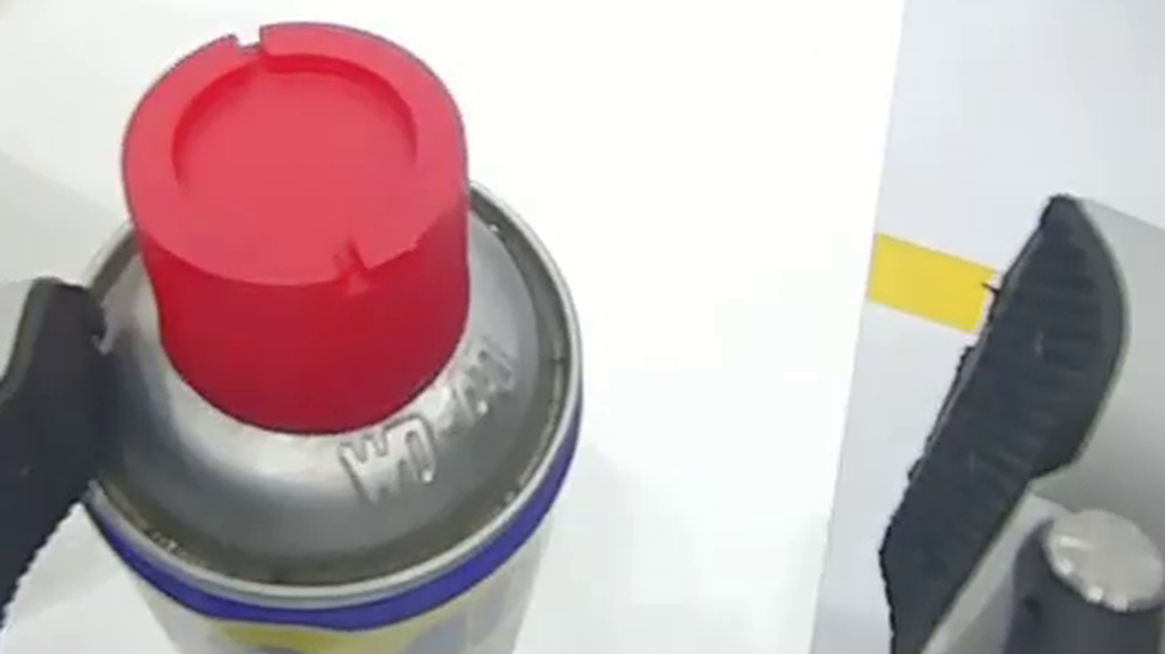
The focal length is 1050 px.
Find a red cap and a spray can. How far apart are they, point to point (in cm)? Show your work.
Red cap: pixel (291, 216), depth ≈ 9.5 cm
Spray can: pixel (361, 515), depth ≈ 11.1 cm
Gap in the image plane ≈ 3.2 cm
Depth gap = 11.1 − 9.5 = 1.6 cm
Distance = √(gap in the image plane² + depth gap²) = √(3.2² + 1.6²) = 3.6 cm
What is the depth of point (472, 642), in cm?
14.4
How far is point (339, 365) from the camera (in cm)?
10.1
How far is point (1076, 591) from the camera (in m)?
0.073
